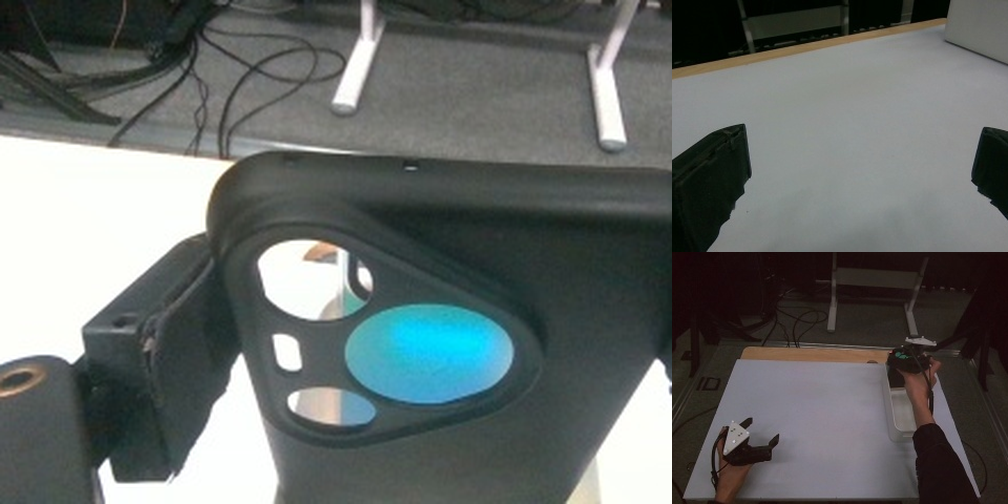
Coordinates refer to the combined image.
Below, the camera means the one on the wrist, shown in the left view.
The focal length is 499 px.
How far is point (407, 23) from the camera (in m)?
1.736
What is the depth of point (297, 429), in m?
0.096
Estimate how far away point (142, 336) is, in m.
0.065
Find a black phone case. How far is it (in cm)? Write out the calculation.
Location: (458, 333)
Edges: (235, 324), (664, 345)
Apparent span = √((664 − 235)² + (345 − 324)²) = 430 px
Physical span ≈ 7.2 cm
Depth = focal length × physical span / apparent span = 499 × 7.2 / 430 = 8.4 cm
